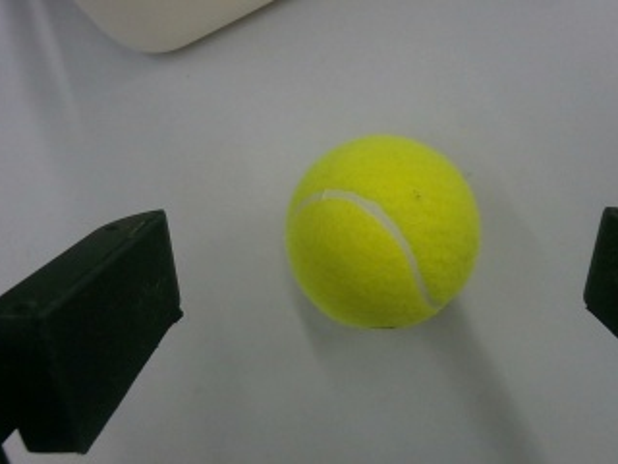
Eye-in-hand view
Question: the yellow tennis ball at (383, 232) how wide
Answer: My estimate is 61 mm.

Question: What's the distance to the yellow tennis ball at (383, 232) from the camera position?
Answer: I'd estimate 118 mm.

